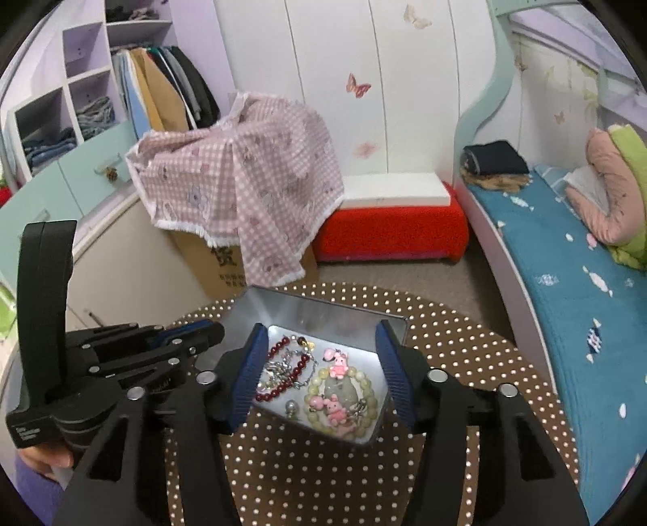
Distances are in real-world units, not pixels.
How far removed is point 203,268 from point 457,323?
97.1 centimetres

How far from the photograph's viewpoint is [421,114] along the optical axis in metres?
1.027

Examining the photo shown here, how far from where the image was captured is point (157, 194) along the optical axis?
71.3 centimetres

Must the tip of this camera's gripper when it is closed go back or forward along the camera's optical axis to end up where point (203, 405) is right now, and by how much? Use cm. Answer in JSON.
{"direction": "back", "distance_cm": 6.8}

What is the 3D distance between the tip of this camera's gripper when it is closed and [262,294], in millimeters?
110

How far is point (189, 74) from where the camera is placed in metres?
0.818

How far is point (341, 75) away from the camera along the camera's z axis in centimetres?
96.2

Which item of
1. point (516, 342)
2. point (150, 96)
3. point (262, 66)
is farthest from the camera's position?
point (262, 66)

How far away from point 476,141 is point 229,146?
1.222m

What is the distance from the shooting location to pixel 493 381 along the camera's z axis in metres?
0.170

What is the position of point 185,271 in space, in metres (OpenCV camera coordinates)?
(-0.575, 0.010, 0.972)

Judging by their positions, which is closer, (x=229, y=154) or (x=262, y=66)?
(x=229, y=154)

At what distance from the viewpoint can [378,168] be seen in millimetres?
1292

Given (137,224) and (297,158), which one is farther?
(297,158)

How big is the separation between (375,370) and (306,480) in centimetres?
11.5

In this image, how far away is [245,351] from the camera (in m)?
0.096

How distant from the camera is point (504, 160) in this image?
2.779 feet

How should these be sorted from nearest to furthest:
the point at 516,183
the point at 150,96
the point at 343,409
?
1. the point at 343,409
2. the point at 150,96
3. the point at 516,183

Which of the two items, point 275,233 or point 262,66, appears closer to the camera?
point 275,233

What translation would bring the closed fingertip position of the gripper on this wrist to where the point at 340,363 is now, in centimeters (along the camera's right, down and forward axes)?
(1.9, 4.9, 8.6)

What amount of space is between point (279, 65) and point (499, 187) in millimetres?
1230

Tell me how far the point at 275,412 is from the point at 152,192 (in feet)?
2.784

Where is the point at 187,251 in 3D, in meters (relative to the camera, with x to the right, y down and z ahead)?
(-0.530, -0.071, 0.917)

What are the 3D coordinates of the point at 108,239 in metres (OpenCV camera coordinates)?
(-0.685, -0.097, 0.599)

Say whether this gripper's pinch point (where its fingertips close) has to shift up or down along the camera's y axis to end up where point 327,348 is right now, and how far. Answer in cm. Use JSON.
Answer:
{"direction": "down", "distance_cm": 3.8}

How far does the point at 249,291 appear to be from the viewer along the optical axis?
224mm

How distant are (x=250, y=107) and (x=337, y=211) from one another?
26.90 inches
